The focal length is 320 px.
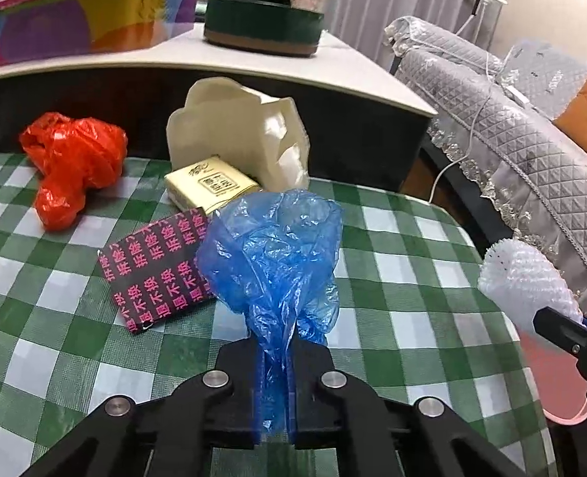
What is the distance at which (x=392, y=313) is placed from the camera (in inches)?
8.28

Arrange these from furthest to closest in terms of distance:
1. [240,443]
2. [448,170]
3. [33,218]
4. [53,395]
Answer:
1. [448,170]
2. [33,218]
3. [53,395]
4. [240,443]

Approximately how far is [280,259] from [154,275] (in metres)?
0.087

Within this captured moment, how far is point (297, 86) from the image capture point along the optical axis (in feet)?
0.812

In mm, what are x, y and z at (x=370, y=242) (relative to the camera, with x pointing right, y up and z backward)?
(65, -4, -261)

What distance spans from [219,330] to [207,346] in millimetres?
13

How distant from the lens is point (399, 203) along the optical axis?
1.020ft

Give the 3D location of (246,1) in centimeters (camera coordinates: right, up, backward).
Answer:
(-4.4, 24.5, -25.6)

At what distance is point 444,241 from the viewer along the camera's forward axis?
28.8cm

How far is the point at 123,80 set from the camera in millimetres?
224

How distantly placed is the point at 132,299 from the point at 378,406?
14.4cm

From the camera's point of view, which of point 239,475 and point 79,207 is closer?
point 239,475

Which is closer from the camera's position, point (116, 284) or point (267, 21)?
point (116, 284)

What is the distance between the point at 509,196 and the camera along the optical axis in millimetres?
699

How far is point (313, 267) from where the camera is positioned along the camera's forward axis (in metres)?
0.124

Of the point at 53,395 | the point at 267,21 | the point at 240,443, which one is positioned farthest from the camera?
the point at 267,21

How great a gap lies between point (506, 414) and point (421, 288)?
4.89 inches

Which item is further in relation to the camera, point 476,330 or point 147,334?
point 476,330

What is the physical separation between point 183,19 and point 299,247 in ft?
1.307

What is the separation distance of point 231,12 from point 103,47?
0.452 feet

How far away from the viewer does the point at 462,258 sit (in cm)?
27.5

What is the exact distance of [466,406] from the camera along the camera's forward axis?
0.536ft

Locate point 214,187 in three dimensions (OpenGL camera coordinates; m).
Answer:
(-0.058, 0.038, -0.225)
